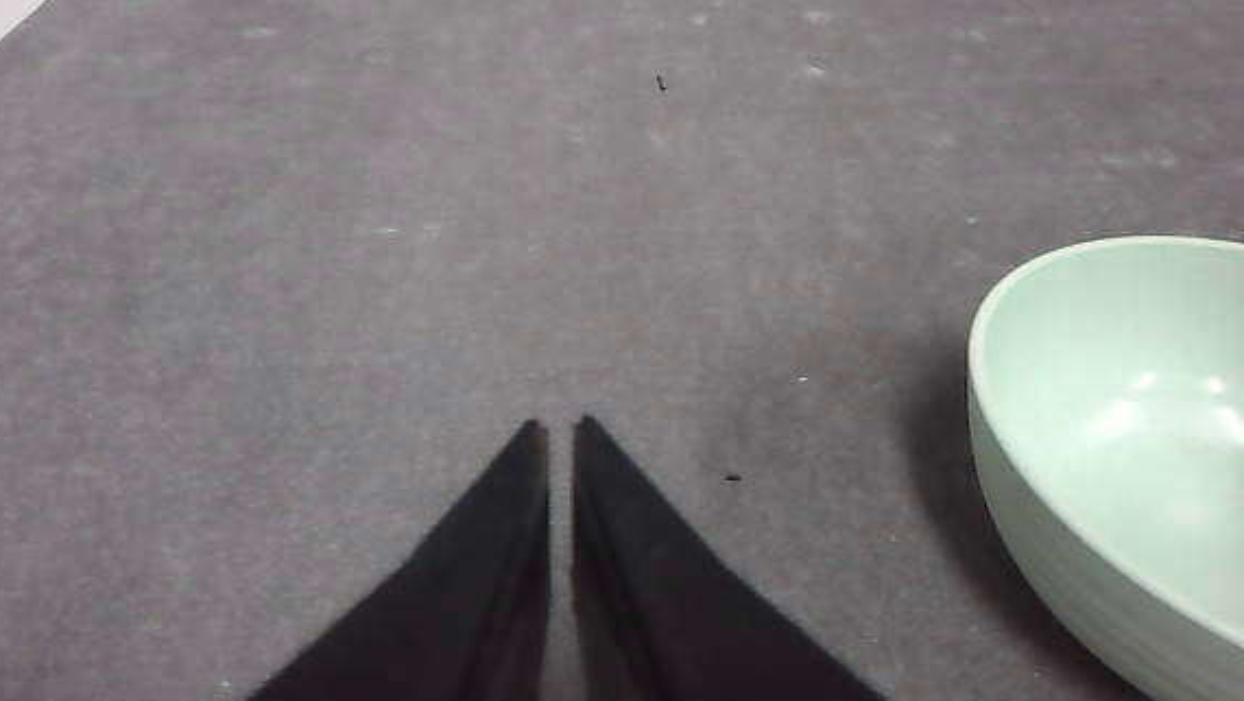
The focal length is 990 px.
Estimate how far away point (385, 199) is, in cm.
39.7
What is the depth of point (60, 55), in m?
0.515
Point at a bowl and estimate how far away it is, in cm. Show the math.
Location: (1125, 450)
Edges: (1104, 239), (1104, 664)
Span in pixels = 664 - 239 = 425 px
Real span ≈ 10.8 cm
Distance from the camera = focal length · real span / span in pixels = 990 · 10.8 / 425 = 25.2 cm
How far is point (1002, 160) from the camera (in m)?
0.417
